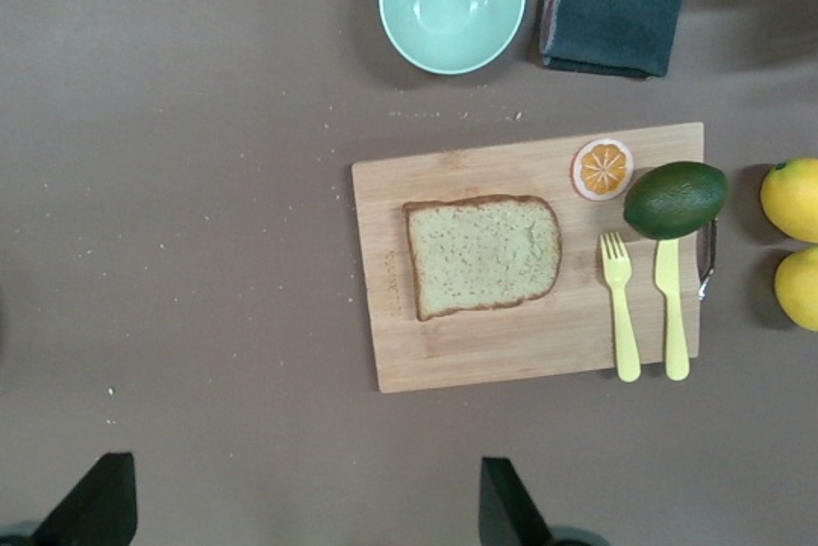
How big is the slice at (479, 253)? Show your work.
Real span ~ 13.8 cm
Opposite edges: (413, 262), (559, 243)
Apparent span = sqrt((559 - 413)**2 + (262 - 243)**2) = 147 px
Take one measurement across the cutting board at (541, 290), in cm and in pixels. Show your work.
Real span ~ 23.6 cm
Opposite edges: (526, 143), (550, 374)
Apparent span = sqrt((550 - 526)**2 + (374 - 143)**2) = 232 px
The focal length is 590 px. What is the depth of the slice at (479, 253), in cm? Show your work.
Distance = focal length * real span / apparent span = 590 * 13.8 / 147 = 55.4 cm
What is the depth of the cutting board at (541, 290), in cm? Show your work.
Distance = focal length * real span / apparent span = 590 * 23.6 / 232 = 60.0 cm
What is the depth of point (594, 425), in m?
0.630
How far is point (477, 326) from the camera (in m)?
0.591
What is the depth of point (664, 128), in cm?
54.0
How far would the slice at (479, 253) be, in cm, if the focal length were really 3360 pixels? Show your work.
Distance = focal length * real span / apparent span = 3360 * 13.8 / 147 = 315.4 cm
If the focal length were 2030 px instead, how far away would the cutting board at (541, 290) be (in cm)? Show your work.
Distance = focal length * real span / apparent span = 2030 * 23.6 / 232 = 206.5 cm
